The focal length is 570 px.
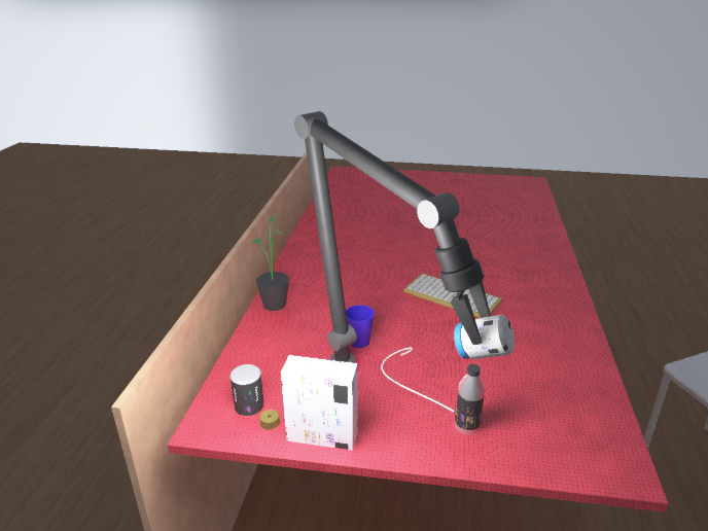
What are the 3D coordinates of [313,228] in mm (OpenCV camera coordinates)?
(-169, -152, 2386)

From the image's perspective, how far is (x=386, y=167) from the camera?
3.783 feet

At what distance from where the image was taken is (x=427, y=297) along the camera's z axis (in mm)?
1898

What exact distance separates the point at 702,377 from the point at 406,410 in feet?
4.67

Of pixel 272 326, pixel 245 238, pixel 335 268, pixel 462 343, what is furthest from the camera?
pixel 245 238

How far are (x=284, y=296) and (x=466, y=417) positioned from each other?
0.74 m

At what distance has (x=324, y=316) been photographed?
5.989 feet

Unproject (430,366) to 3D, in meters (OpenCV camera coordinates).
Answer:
(0.214, 0.283, 1.604)

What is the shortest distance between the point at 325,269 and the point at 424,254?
2.613 ft

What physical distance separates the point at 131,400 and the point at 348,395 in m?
0.52

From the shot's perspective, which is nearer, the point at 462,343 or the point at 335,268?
the point at 462,343

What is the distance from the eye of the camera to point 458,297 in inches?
41.38

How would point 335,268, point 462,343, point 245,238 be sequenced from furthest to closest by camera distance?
point 245,238 → point 335,268 → point 462,343

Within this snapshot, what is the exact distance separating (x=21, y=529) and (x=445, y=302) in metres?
1.79

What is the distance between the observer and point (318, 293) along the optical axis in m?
1.94

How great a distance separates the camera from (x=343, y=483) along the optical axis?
235.3 centimetres

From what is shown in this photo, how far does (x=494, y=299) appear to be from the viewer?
1870 millimetres

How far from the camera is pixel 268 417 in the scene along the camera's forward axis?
4.652ft

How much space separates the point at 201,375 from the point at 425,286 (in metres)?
0.78

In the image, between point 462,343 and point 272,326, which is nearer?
point 462,343

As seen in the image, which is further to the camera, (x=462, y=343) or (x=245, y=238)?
(x=245, y=238)

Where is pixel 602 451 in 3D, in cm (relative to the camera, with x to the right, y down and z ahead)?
(57.9, 43.3, 133.3)

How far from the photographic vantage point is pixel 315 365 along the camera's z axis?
1.29 meters
